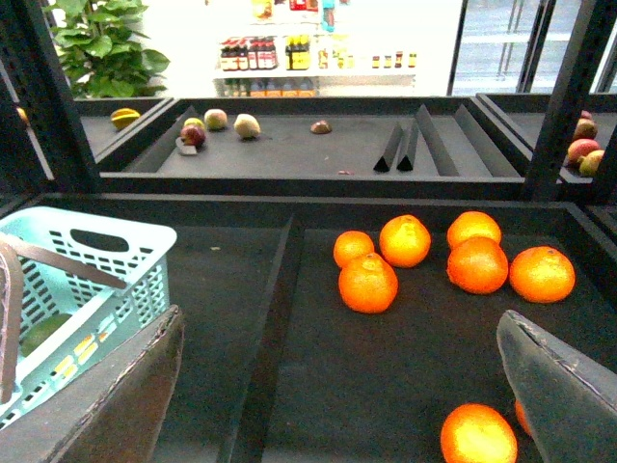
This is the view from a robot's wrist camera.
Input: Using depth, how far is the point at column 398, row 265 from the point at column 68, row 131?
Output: 75.8 centimeters
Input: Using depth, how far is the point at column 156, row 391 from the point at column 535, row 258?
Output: 66.8 centimeters
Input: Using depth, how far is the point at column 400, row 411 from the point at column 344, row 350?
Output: 12.0 centimeters
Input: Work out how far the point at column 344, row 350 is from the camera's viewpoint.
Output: 58.2 centimeters
